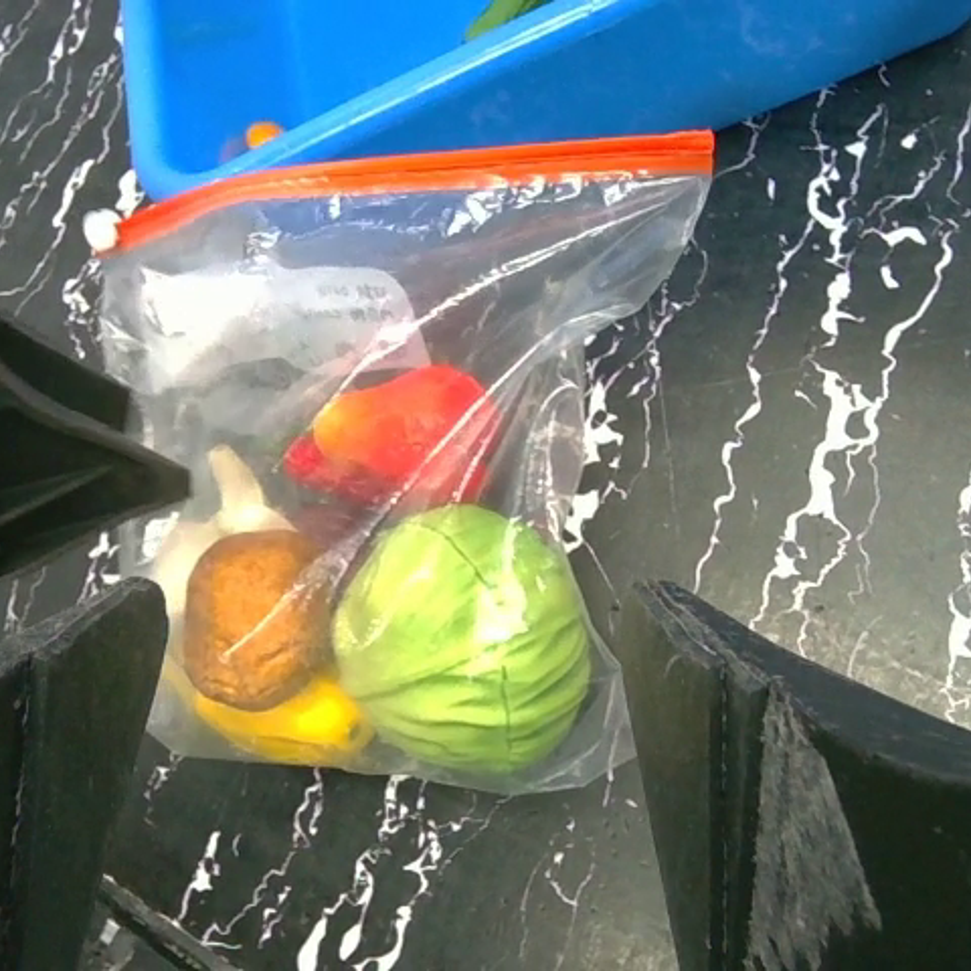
Estimate the straight-line distance from the gripper tips to the bag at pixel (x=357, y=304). In inches, please. Number only.
7.6
What distance is the zipper from the robot's fingertips? In inches, please. Number only.
7.7
